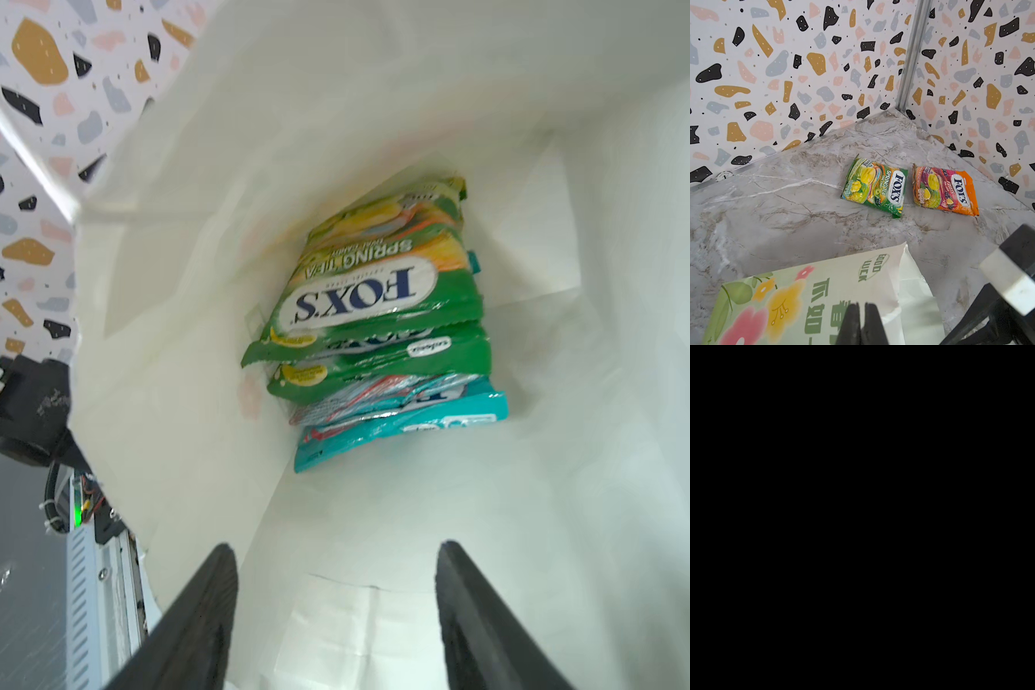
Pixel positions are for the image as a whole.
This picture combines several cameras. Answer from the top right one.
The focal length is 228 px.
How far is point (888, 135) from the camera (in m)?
0.716
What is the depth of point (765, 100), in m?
0.533
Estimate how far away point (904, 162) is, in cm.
64.6
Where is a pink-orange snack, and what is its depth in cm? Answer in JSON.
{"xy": [945, 189], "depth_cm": 54.9}
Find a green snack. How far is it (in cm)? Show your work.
Position in the image: (875, 186)
Endpoints: (847, 177), (904, 194)
Size in pixels = √((904 - 847)² + (194 - 177)²) = 59 px
Physical size ≈ 13.9 cm
Distance from the camera = focal length · physical size / size in pixels = 228 · 13.9 / 59 = 53.7 cm
